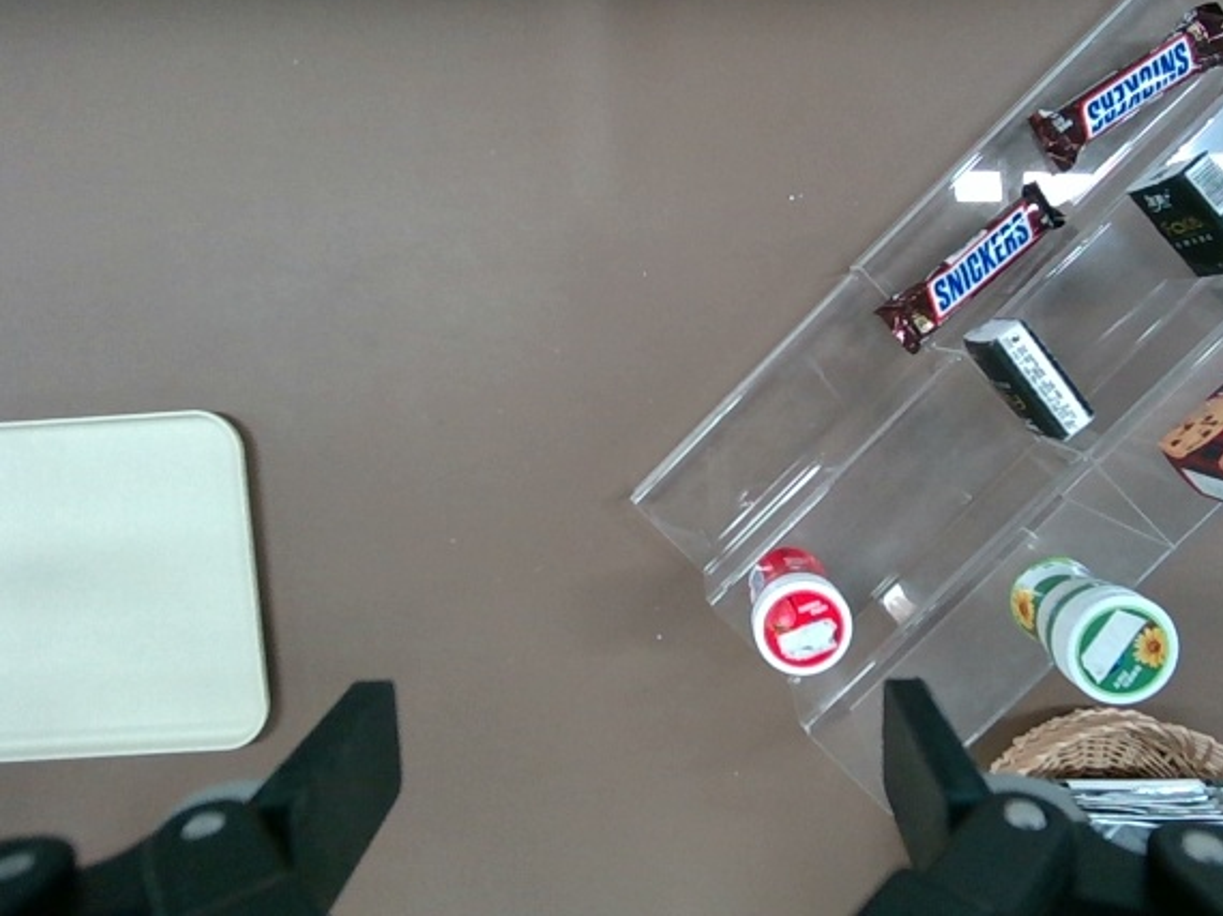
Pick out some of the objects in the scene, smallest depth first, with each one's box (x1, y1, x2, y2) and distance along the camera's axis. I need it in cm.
1. white green container: [1011, 558, 1180, 706]; 38.1 cm
2. white red container: [749, 547, 852, 676]; 41.6 cm
3. brown chocolate bar: [875, 182, 1064, 354]; 53.1 cm

